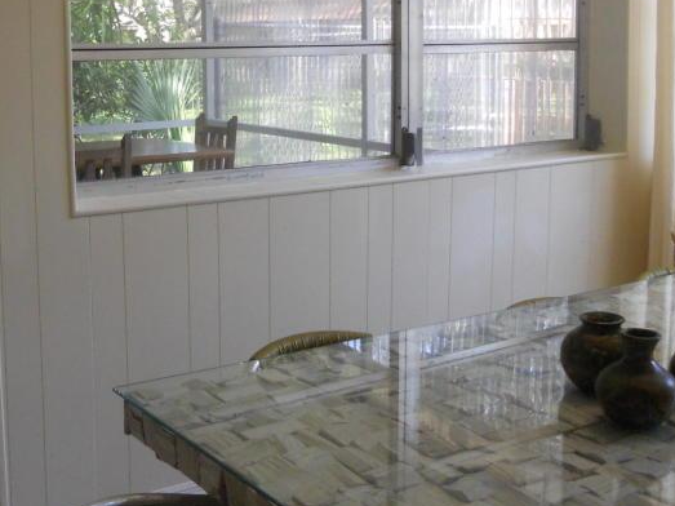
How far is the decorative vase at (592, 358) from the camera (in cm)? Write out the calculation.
Endpoints: (617, 313), (570, 382)
Actual span ≈ 14.8 cm
Span in pixels = sqrt((617 - 570)^2 + (382 - 313)^2) = 83 px
Focal length ≈ 1030 px
Distance from the camera = focal length * actual span / span in pixels = 1030 * 14.8 / 83 = 183.7 cm
